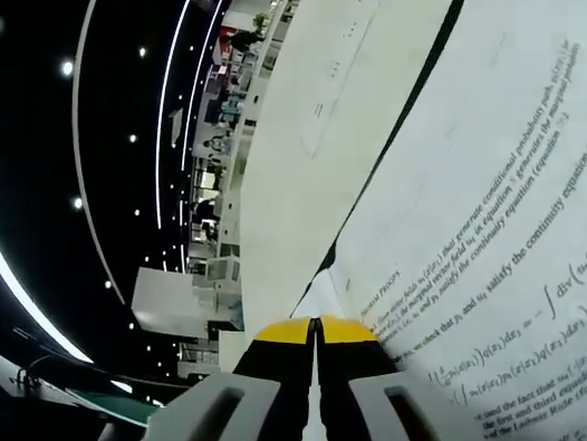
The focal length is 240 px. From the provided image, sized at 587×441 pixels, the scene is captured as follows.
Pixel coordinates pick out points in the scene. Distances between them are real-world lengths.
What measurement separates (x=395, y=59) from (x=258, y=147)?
1.905 ft

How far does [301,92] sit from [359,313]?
30.5 cm

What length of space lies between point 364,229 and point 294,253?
145mm

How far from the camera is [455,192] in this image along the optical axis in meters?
0.063

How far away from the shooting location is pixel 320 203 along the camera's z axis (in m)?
0.199

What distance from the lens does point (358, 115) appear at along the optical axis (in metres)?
0.152

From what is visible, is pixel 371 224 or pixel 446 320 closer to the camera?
pixel 446 320

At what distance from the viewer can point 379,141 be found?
12.5 centimetres

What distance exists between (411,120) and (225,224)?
2.610 meters

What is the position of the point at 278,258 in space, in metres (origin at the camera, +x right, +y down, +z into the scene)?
(-0.020, 0.050, 0.309)

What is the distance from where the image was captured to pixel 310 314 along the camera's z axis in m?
0.177

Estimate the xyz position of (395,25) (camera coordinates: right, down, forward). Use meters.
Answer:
(0.068, -0.136, 0.109)

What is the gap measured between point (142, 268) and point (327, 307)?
510.5cm

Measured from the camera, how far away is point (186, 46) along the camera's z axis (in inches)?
165.95

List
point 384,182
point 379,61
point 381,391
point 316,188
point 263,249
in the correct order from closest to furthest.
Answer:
point 381,391 < point 384,182 < point 379,61 < point 316,188 < point 263,249

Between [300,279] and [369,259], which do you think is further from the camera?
[300,279]

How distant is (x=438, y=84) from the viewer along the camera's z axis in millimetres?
71

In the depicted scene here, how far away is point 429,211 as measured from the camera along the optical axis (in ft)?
0.243

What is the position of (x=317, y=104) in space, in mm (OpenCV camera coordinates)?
(25, -128, 237)

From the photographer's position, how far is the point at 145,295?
3.644 m

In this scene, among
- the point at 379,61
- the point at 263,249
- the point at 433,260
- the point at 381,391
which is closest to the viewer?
the point at 381,391

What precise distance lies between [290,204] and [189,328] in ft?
15.225

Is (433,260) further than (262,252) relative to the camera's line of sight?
No
